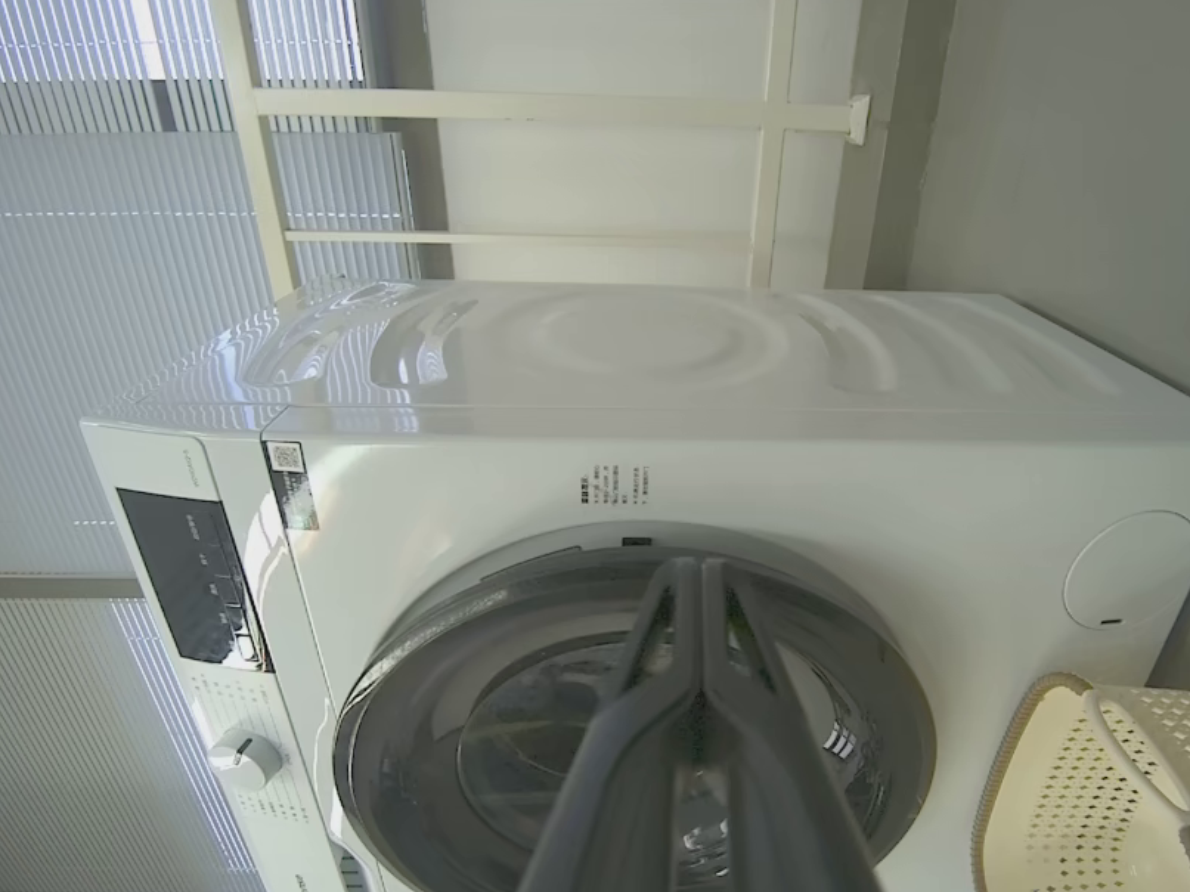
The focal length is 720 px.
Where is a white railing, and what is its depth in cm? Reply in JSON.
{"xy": [768, 114], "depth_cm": 106.1}
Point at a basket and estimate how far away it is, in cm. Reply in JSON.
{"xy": [1147, 864], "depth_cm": 61.8}
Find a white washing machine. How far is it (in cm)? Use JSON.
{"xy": [414, 480], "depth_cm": 46.6}
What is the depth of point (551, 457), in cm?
46.4
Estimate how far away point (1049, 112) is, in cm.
76.3
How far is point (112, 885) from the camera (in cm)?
198.6
